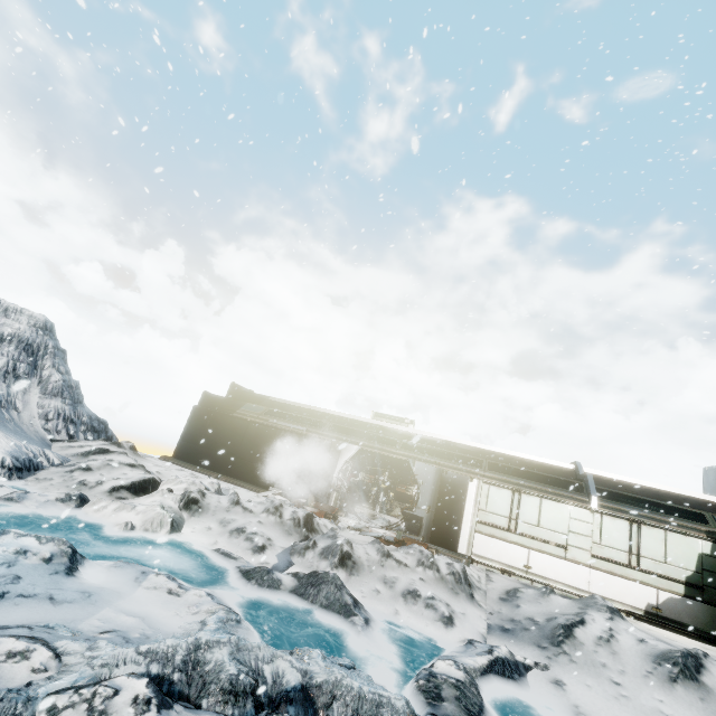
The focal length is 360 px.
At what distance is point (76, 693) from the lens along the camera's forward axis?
121 inches

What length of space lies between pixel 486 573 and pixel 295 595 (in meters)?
7.49

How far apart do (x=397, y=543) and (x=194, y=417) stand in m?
12.0

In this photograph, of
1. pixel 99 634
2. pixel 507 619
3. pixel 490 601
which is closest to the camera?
pixel 99 634

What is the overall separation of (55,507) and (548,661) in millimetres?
11815

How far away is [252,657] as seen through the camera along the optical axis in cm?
428

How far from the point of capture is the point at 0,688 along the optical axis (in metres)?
3.07

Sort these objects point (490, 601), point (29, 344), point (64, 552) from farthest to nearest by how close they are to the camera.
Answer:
1. point (29, 344)
2. point (490, 601)
3. point (64, 552)

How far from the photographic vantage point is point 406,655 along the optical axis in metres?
6.89

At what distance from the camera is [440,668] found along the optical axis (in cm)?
586

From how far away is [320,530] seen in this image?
464 inches

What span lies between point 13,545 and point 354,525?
9405 mm

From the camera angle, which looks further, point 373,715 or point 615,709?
point 615,709

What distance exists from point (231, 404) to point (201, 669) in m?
16.0

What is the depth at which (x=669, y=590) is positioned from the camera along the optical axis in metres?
11.0

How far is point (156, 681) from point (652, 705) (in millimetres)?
8693

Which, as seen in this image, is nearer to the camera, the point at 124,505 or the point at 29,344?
the point at 124,505

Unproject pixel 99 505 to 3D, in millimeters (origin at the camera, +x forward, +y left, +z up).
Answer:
(9305, 6731, -3824)

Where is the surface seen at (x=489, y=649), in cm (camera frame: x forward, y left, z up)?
(720, -264, -586)

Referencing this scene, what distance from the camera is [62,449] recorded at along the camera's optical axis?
13.7 meters

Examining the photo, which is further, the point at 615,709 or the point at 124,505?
the point at 124,505

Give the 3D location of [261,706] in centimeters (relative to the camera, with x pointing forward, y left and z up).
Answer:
(379, 102, -369)

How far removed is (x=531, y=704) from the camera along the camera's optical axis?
6.21 m
